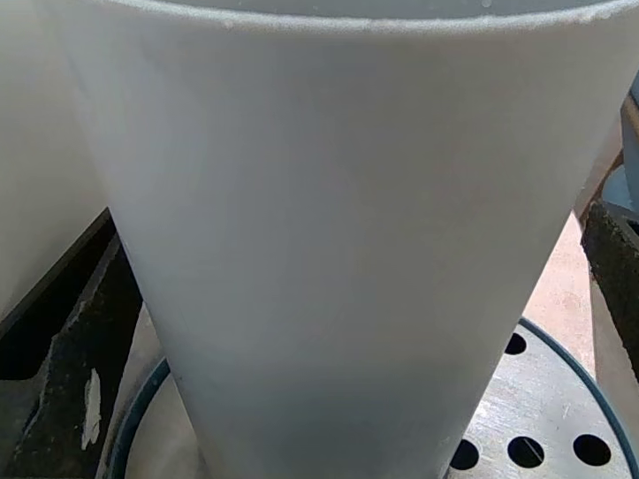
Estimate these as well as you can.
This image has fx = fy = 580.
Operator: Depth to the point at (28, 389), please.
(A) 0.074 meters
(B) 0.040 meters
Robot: (A) 0.074 meters
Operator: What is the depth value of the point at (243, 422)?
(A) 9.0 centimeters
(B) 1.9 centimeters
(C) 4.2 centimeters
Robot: (A) 9.0 centimeters
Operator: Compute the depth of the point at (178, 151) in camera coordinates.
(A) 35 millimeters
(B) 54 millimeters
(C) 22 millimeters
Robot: (B) 54 millimeters
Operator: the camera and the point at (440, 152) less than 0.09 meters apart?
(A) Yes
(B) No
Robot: (A) Yes
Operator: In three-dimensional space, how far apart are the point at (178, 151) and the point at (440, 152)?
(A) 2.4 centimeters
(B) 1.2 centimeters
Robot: (A) 2.4 centimeters
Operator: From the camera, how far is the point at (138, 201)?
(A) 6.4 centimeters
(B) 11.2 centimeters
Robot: (A) 6.4 centimeters
